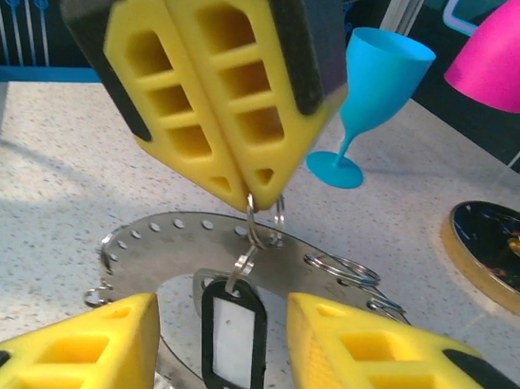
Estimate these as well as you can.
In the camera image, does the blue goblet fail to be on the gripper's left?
yes

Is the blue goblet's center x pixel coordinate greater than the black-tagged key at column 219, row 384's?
yes

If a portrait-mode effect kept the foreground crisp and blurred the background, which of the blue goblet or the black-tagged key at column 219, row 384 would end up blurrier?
the blue goblet

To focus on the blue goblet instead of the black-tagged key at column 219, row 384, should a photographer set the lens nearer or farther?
farther

